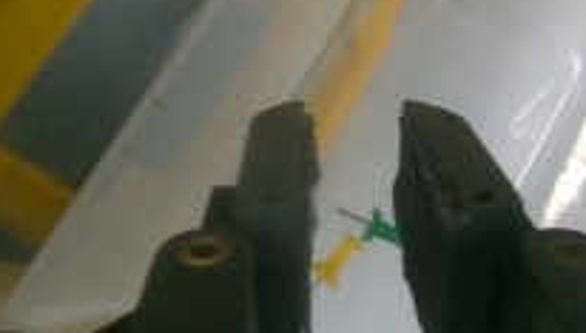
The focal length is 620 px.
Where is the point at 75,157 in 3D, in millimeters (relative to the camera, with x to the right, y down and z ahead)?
(-96, -4, 272)

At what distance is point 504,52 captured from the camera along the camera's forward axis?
0.938 ft

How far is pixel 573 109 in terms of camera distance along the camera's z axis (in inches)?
10.99

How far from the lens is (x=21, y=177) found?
0.17m

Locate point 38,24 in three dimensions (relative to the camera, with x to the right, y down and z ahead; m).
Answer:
(-0.033, -0.018, 0.077)

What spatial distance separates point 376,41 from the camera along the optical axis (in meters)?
0.27

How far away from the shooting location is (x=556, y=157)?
0.28m

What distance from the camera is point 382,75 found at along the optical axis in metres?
0.29

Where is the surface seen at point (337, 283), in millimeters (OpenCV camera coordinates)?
(19, 51, 275)

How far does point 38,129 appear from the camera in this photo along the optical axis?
0.27 m

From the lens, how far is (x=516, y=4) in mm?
290

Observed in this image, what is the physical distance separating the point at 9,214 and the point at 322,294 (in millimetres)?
145

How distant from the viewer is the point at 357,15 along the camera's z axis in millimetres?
265

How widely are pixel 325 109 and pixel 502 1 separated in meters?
0.11

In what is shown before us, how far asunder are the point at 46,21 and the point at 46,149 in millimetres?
209
